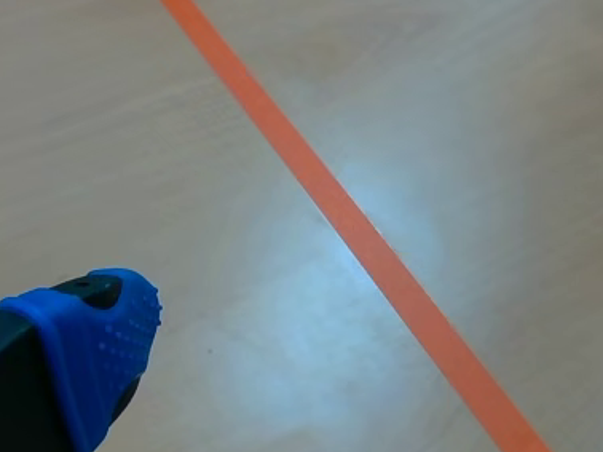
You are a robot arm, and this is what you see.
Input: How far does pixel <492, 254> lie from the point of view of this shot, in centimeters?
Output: ~32.3 centimeters
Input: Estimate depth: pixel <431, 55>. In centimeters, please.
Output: ~41.1 centimeters
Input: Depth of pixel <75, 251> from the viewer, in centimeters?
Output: ~32.7 centimeters
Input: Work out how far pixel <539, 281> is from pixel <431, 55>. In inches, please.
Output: ~6.9 inches
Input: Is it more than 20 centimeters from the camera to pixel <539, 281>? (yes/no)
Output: yes
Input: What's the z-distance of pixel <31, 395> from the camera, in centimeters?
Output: ~8.4 centimeters
